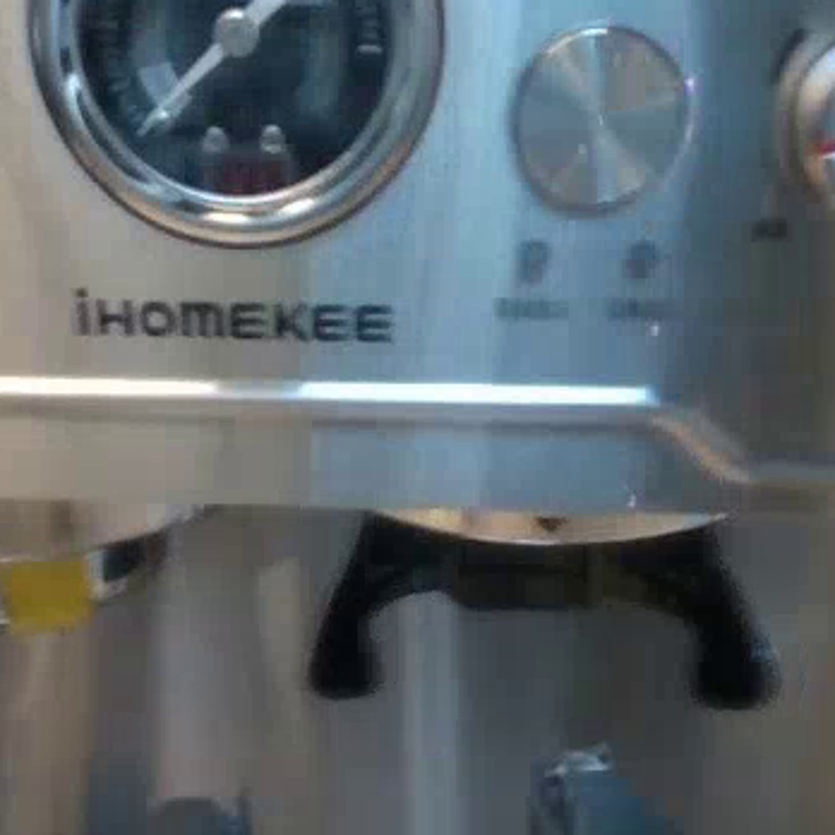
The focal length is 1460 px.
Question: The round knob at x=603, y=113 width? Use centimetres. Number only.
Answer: 2.0

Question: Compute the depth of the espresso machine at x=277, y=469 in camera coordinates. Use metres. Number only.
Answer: 0.190

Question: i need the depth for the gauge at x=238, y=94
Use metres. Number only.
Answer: 0.177

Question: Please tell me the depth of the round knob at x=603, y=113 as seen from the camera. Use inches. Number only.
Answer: 6.8

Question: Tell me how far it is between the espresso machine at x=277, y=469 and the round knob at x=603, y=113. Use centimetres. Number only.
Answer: 5.9

